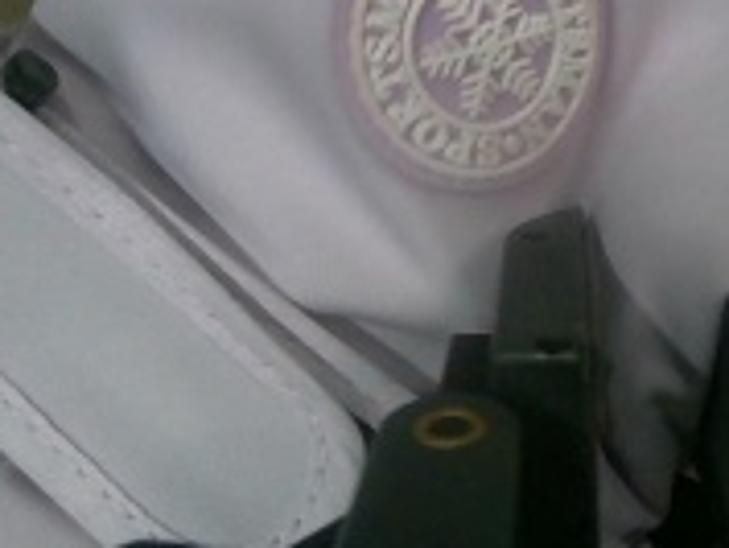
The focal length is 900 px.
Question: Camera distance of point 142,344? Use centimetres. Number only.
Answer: 8.8

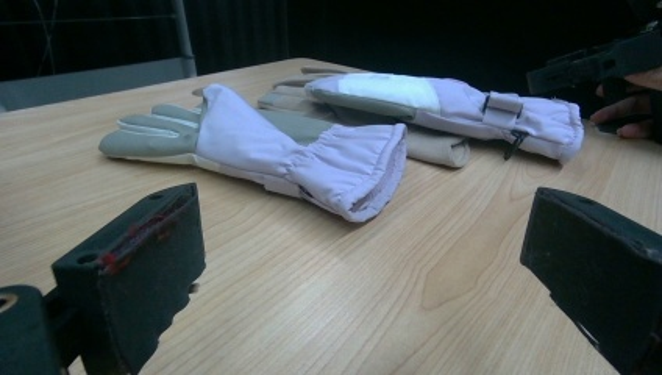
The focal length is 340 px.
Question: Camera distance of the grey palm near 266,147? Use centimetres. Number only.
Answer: 23.7

